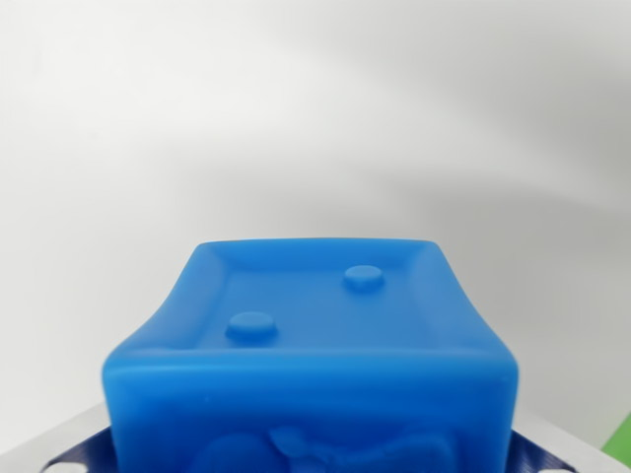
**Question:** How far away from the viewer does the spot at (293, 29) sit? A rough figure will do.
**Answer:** about 20 cm

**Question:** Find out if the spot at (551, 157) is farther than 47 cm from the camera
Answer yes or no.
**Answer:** no

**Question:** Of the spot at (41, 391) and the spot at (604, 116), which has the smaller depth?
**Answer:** the spot at (604, 116)

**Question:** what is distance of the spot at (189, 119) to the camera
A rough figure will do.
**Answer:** about 21 cm

